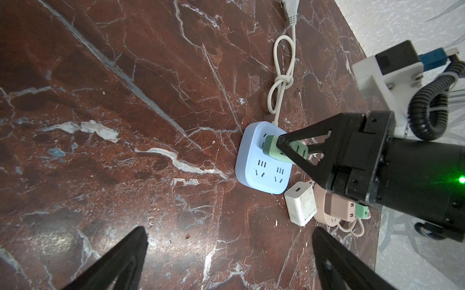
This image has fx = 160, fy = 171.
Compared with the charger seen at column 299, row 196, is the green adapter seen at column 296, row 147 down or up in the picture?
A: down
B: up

B

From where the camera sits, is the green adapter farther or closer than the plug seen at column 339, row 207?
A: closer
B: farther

A

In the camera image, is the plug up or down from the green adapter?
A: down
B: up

A

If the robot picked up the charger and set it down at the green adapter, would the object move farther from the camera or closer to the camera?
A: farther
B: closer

B

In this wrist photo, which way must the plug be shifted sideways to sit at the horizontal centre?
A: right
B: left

B

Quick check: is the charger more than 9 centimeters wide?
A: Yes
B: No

B

